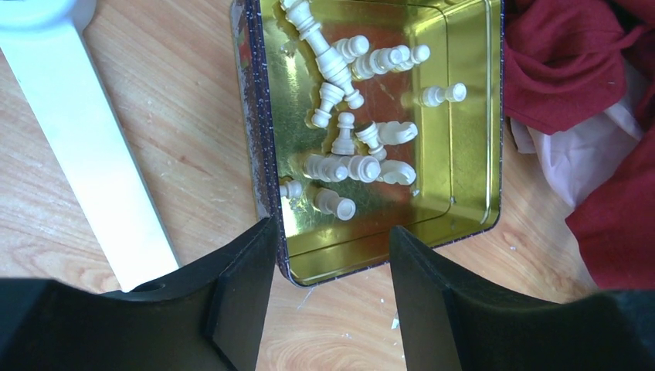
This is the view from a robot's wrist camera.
Tell me how much farther the gripper must advance to line up with the small cream pawn at [330, 204]. Round it. Don't use digits. five centimetres
